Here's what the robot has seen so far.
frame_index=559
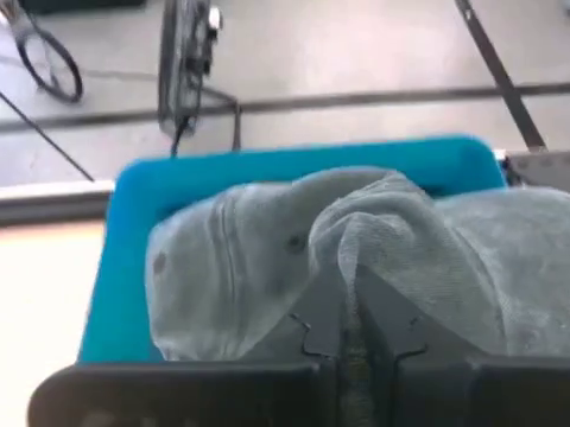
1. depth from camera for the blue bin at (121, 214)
around 0.24m
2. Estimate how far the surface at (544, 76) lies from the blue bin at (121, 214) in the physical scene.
around 1.91m
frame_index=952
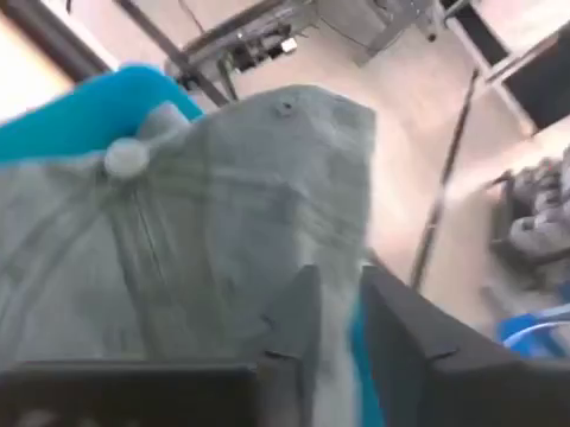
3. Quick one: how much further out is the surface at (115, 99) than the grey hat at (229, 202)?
around 0.07m
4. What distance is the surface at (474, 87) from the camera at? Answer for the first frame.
around 1.58m
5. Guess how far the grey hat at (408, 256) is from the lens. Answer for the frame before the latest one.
around 0.11m
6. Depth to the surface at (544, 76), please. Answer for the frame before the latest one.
around 1.59m
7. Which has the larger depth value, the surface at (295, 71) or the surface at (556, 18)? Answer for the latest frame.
the surface at (556, 18)
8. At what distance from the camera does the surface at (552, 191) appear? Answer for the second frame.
around 2.40m
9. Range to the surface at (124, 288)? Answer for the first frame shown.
around 0.22m
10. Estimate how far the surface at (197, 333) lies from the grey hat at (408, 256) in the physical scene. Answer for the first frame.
around 0.08m
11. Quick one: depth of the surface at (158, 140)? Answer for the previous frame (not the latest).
around 1.48m
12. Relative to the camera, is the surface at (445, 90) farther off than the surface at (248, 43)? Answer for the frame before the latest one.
no
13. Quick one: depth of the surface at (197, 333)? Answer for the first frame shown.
around 0.13m
